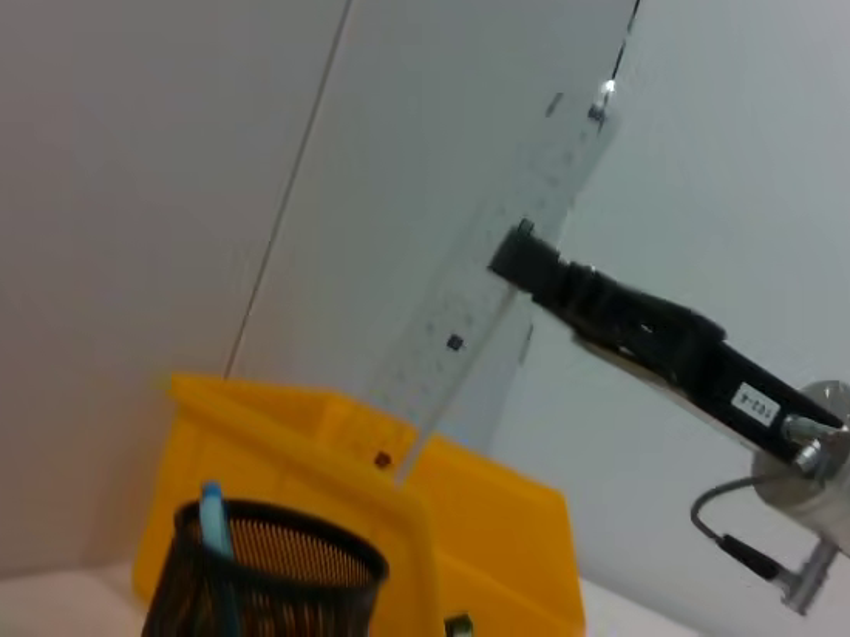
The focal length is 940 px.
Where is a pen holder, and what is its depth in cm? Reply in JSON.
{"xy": [288, 594], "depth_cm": 31.9}
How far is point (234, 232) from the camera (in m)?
0.560
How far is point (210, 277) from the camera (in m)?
0.554
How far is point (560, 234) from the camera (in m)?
0.943
